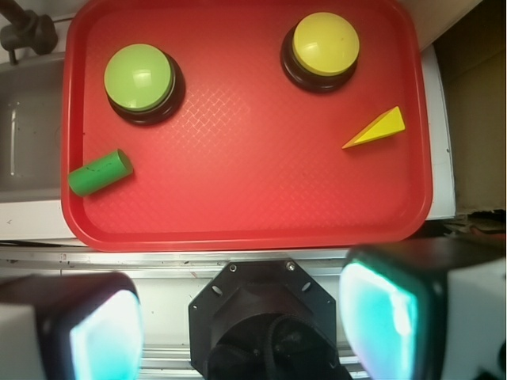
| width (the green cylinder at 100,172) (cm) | 2.8 |
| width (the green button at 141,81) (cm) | 7.5 |
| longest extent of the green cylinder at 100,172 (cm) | 6.4 |
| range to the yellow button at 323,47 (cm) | 26.1 |
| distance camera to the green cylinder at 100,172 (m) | 0.262 |
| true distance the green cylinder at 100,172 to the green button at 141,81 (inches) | 4.1 |
